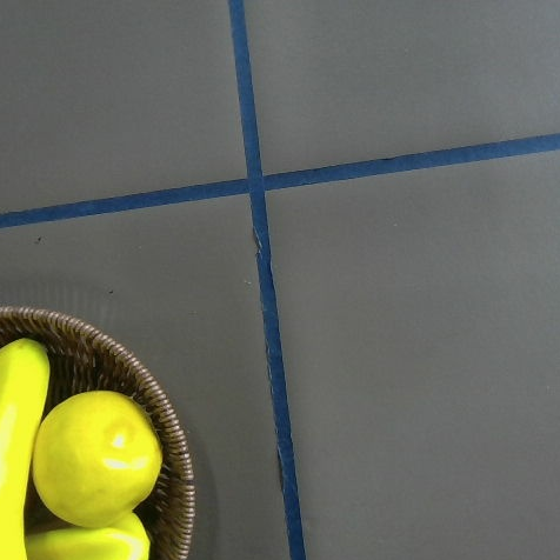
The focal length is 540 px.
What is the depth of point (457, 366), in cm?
35.1
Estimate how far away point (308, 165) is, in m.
0.361
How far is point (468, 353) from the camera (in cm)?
35.0
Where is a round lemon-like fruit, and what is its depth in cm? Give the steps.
Pixel: (98, 453)
Edges: (65, 400), (123, 515)
Apparent span = sqrt((123 - 65)^2 + (515 - 400)^2) = 129 px
True span ≈ 7.4 cm
Distance = focal length * true span / apparent span = 540 * 7.4 / 129 = 31.0 cm
